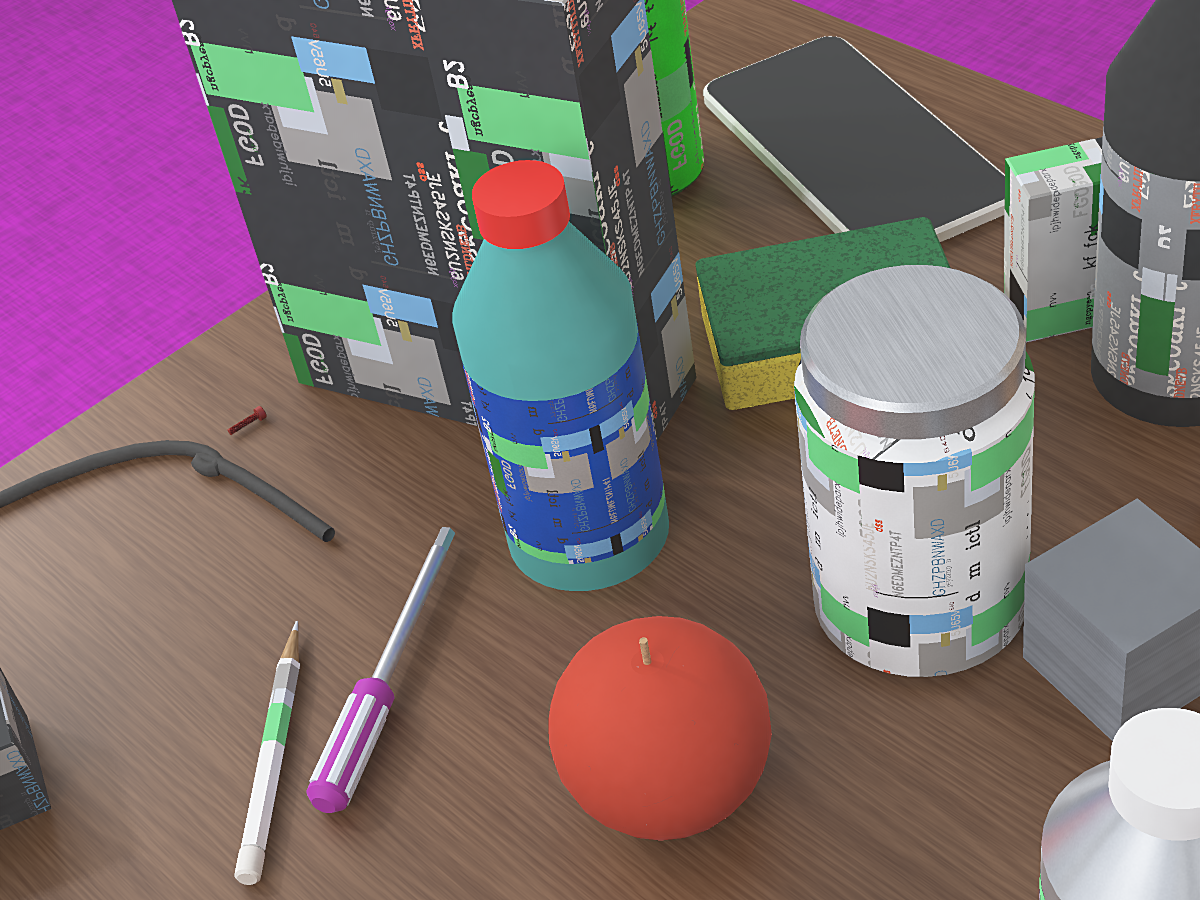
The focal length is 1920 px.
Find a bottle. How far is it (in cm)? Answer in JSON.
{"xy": [558, 388], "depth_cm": 63.5}
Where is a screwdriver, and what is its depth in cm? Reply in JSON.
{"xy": [370, 701], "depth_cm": 66.1}
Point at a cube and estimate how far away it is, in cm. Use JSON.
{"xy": [1117, 617], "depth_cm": 60.1}
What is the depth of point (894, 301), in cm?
60.0
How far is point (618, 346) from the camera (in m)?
0.639
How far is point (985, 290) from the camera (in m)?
0.598
